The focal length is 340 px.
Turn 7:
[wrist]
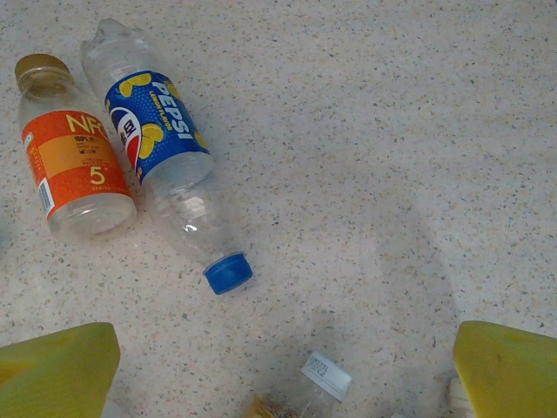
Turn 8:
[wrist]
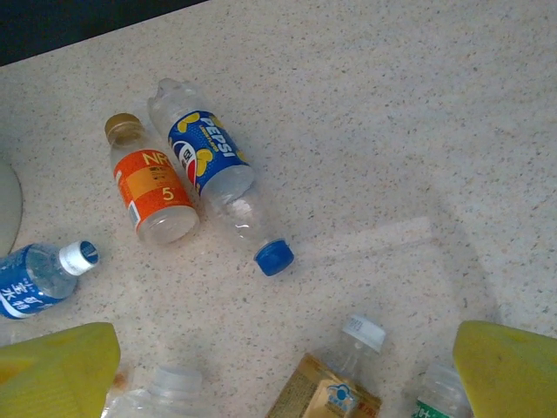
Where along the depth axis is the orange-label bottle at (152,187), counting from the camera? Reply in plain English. From the viewpoint of this photo, the orange-label bottle at (152,187) is 0.313 metres away.
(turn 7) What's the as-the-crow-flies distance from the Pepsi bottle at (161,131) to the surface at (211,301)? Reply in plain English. Going straight from the Pepsi bottle at (161,131) to the surface at (211,301) covers 0.133 metres.
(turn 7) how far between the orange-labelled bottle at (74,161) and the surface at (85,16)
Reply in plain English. As the crow flies, the orange-labelled bottle at (74,161) to the surface at (85,16) is 0.203 metres.
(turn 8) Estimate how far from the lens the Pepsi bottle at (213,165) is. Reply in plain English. The camera depth at the Pepsi bottle at (213,165) is 0.305 metres.
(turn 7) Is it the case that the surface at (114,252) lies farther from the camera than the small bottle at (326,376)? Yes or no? Yes
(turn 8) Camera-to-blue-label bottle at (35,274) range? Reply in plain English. The estimated depth of the blue-label bottle at (35,274) from the camera is 0.310 metres.
